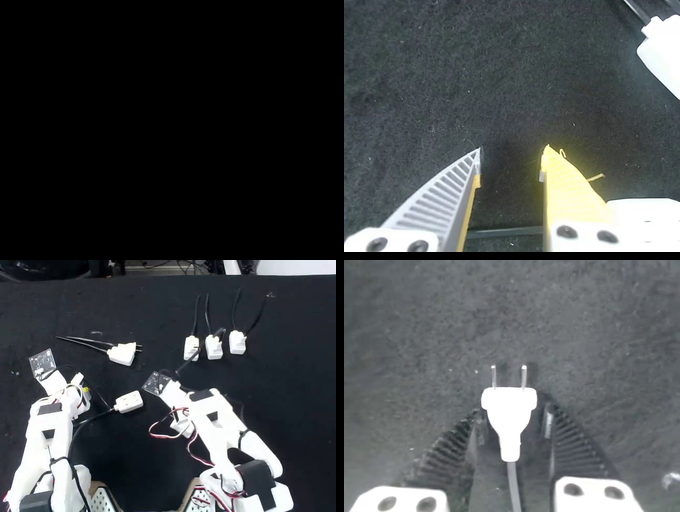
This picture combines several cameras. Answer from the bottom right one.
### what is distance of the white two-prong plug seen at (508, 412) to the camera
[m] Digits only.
0.106

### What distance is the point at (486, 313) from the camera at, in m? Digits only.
0.099

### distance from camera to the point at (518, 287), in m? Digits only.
0.095

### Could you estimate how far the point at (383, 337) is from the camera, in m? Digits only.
0.102

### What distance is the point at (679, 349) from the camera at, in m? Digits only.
0.106

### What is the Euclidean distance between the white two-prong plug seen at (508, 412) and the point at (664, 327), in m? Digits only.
0.076

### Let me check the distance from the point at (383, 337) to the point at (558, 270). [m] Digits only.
0.077

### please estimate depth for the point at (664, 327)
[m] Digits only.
0.102

